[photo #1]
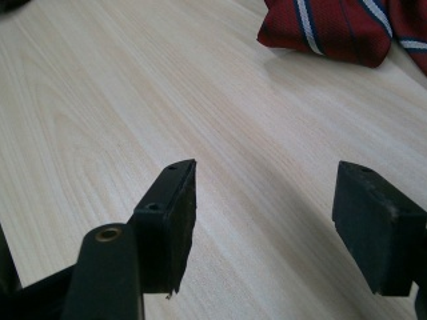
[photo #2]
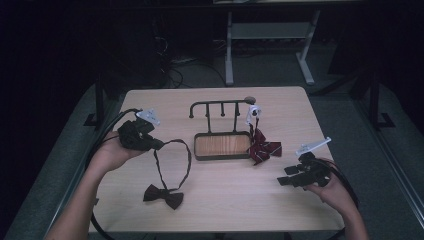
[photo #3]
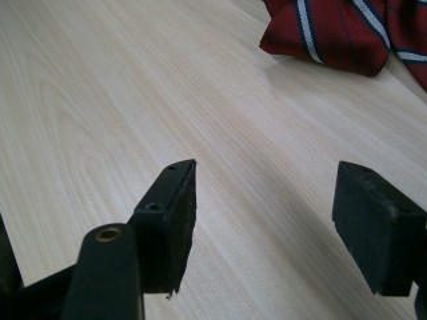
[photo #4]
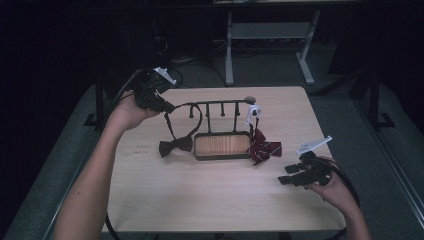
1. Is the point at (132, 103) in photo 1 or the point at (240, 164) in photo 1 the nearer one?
The point at (240, 164) in photo 1 is nearer.
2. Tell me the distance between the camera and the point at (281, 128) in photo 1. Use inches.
Depth: 6.1 inches.
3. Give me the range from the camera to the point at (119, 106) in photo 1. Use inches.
Estimated at 7.9 inches.
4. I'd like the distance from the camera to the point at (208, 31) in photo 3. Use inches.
I'd estimate 7.9 inches.
